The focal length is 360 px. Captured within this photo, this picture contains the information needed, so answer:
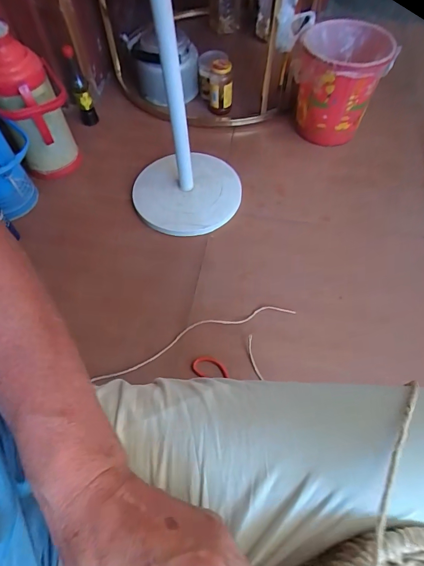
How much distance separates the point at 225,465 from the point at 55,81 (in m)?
0.94

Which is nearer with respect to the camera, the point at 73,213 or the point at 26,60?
the point at 26,60

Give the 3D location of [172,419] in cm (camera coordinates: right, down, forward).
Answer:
(-3.2, 11.2, 29.7)

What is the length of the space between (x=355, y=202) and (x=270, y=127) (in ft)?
1.32

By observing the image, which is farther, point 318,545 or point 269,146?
point 269,146

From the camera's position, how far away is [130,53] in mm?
1167

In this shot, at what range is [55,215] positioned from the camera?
1026 millimetres

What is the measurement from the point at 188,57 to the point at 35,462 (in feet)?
4.06

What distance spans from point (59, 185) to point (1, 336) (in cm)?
96.3

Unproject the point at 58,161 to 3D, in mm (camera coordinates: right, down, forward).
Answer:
(-440, -347, 1034)

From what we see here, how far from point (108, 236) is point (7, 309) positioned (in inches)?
29.12

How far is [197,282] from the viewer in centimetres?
88.1

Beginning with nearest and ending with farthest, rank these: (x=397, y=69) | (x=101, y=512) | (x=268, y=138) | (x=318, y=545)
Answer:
(x=101, y=512), (x=318, y=545), (x=397, y=69), (x=268, y=138)

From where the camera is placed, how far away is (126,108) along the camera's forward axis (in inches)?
47.70

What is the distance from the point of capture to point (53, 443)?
0.22 m

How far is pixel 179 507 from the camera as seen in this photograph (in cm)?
22.2

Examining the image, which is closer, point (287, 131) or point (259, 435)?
point (259, 435)

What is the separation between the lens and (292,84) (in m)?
1.18

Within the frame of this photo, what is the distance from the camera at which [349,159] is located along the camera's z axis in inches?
43.38

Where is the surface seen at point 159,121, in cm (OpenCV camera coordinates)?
(-17.0, -52.5, 117.9)

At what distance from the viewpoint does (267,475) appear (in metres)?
0.26

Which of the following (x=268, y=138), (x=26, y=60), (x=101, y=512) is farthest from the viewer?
(x=268, y=138)

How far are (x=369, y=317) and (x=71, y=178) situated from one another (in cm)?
94.1
